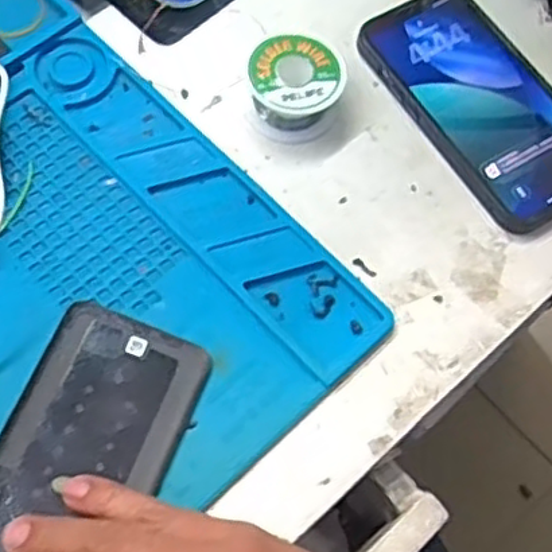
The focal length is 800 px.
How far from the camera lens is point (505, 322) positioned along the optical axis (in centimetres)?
40.3

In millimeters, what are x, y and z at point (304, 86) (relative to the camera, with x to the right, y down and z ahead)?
(15, -99, 421)

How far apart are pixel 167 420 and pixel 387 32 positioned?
0.833 feet

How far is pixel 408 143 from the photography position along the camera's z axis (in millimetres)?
442

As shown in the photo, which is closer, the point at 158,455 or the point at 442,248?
the point at 158,455

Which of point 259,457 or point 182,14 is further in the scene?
point 182,14

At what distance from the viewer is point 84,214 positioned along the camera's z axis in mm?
404

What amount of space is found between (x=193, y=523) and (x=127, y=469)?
0.046 meters

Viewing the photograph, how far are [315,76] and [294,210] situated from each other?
73 millimetres

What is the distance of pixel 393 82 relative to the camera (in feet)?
1.477

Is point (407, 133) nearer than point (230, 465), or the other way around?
point (230, 465)

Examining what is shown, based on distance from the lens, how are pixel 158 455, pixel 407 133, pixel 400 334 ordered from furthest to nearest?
pixel 407 133, pixel 400 334, pixel 158 455

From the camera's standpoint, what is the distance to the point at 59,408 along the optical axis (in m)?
0.361

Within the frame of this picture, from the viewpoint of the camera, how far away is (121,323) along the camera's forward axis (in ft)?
1.249

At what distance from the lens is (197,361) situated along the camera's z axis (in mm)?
375

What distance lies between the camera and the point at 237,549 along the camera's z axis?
0.994 ft

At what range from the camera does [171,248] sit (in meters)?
0.399

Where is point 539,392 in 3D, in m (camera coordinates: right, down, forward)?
(0.372, 0.165, 1.174)

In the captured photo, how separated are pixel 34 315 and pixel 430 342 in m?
0.191

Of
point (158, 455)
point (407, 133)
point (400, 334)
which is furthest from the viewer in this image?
point (407, 133)

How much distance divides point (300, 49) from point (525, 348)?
86.7 cm

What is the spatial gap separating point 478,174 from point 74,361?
228 mm

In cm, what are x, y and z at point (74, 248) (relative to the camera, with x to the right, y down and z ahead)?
(-10.0, -1.4, 39.5)
